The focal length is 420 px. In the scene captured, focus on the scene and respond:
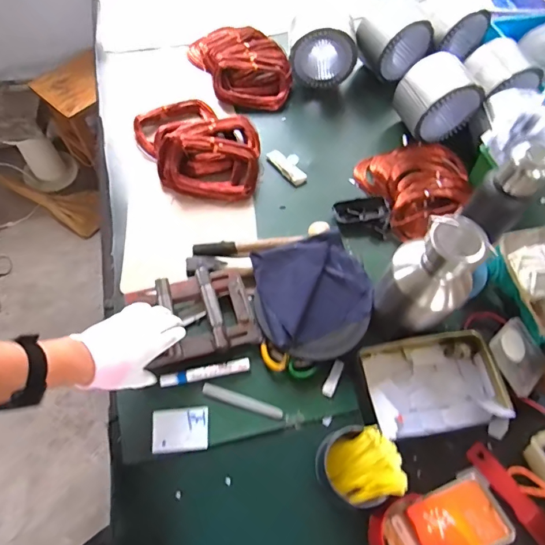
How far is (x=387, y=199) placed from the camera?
874mm

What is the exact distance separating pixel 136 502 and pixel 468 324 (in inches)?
23.84

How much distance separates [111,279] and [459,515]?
64.7 cm

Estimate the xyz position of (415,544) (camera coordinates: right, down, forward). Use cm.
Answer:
(18.9, 35.8, 55.4)

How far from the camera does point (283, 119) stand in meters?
1.01

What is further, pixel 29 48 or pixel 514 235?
pixel 29 48

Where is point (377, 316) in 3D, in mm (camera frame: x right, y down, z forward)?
(179, 76, 721)

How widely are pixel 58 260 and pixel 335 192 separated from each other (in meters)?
1.17

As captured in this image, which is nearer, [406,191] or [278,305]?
[278,305]

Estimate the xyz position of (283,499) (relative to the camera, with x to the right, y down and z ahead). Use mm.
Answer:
(16, 340, 631)

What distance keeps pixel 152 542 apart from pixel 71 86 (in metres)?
1.42

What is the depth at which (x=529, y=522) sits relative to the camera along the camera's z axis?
2.041 ft

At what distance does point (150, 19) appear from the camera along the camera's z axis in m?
1.18

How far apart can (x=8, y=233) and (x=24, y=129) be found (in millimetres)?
409

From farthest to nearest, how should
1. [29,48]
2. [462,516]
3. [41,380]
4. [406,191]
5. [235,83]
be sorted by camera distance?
[29,48] → [235,83] → [406,191] → [462,516] → [41,380]

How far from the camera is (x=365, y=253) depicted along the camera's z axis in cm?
86.0

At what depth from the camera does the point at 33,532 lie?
4.007 ft

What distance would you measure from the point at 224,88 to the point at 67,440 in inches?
45.06

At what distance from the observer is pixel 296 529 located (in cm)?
62.2

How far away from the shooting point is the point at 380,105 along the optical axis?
1.07 m

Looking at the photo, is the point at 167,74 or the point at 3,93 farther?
the point at 3,93

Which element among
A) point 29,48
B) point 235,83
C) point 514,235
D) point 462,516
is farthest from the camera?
point 29,48

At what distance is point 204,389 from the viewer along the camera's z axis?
0.67 meters
